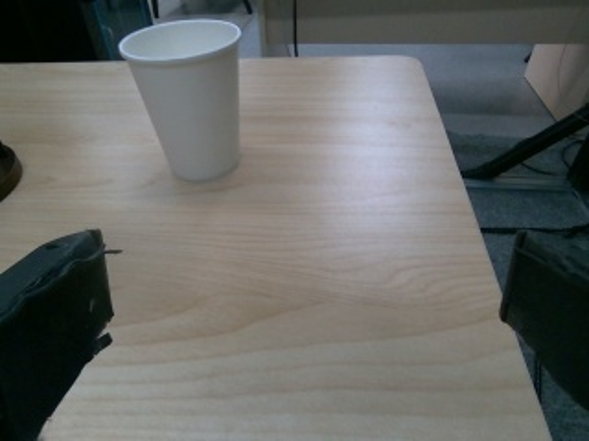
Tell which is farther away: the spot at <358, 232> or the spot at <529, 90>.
The spot at <529, 90>.
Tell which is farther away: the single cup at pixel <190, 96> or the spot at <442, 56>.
The spot at <442, 56>.
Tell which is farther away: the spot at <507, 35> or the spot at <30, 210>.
The spot at <507, 35>.
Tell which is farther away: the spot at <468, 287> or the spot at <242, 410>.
The spot at <468, 287>.
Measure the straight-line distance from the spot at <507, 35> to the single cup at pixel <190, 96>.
Approximately 148.9cm.
